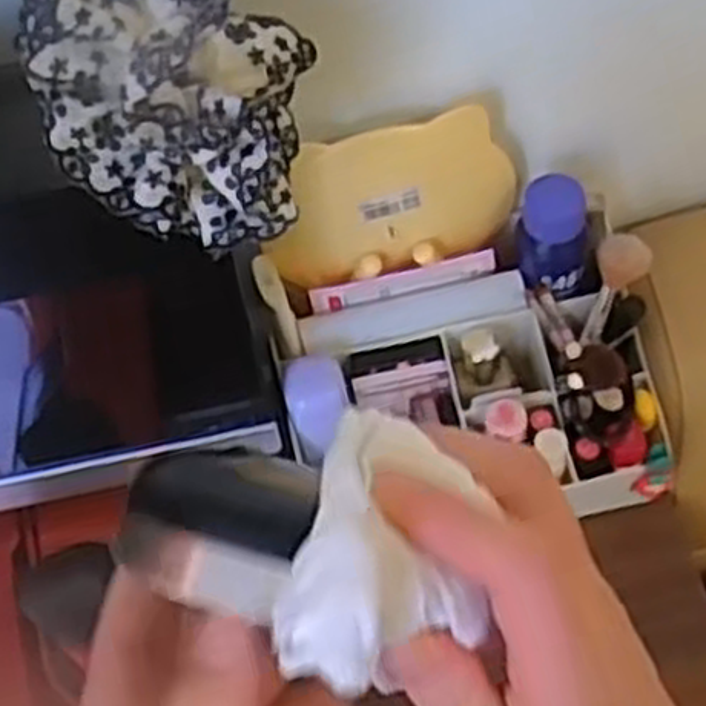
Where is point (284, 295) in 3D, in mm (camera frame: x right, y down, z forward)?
(-41, -35, 690)

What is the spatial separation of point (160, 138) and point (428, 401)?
0.325 m

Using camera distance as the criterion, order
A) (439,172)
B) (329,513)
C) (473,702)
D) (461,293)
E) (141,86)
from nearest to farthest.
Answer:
(329,513)
(473,702)
(141,86)
(439,172)
(461,293)

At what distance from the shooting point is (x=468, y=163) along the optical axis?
26.17 inches

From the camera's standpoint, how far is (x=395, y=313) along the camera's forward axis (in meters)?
0.724

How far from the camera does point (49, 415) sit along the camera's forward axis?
2.603ft

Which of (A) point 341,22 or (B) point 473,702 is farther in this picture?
(A) point 341,22

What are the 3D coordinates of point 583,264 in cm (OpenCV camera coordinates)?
(14.0, -5.4, 69.8)

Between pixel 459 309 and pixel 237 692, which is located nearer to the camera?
pixel 237 692

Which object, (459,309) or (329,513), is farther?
(459,309)

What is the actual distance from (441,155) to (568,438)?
0.622 ft

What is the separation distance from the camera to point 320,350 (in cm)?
72.0

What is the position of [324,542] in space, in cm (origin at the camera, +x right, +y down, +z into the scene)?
(-0.6, 4.2, 26.2)

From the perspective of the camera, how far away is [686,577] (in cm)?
72.9

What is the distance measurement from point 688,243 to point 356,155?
0.463 metres

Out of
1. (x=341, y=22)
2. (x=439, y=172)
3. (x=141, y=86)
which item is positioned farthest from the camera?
(x=439, y=172)

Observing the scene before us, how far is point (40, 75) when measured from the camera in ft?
1.439

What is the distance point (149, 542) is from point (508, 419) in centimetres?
43.9

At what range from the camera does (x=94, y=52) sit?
442 millimetres

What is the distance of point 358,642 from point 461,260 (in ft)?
1.568

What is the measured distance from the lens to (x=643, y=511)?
29.16 inches

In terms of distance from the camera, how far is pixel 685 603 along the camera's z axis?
2.371 feet

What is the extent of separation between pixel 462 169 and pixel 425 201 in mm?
29
